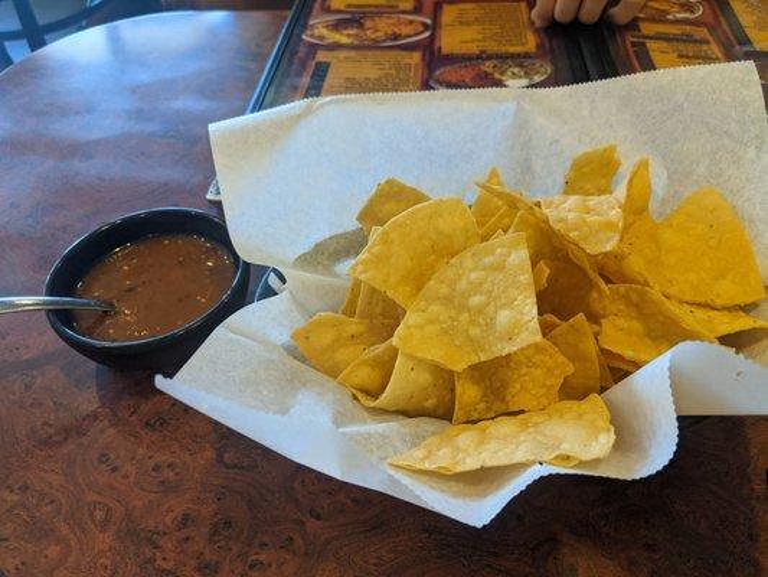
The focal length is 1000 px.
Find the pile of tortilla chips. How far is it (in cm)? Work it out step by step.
Location: (526, 310)
Opposite edges: (310, 362), (751, 250)
Size in the image = √((751 − 310)² + (362 − 250)²) = 455 px
Actual size ≈ 20.7 cm
Distance from the camera = focal length × actual size ÷ size in the image = 1000 × 20.7 ÷ 455 = 45.5 cm
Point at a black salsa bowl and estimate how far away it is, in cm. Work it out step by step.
Location: (160, 345)
Opposite edges: (51, 325), (237, 254)
Size in the image = √((237 − 51)² + (325 − 254)²) = 199 px
Actual size ≈ 10.0 cm
Distance from the camera = focal length × actual size ÷ size in the image = 1000 × 10.0 ÷ 199 = 50.3 cm
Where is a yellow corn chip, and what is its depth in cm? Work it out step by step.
Location: (519, 439)
Opposite edges: (389, 462), (608, 424)
Size in the image = √((608 − 389)² + (462 − 424)²) = 222 px
Actual size ≈ 9.0 cm
Distance from the camera = focal length × actual size ÷ size in the image = 1000 × 9.0 ÷ 222 = 40.5 cm
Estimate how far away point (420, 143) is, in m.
0.549
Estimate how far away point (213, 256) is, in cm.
52.7
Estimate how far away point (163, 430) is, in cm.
48.7
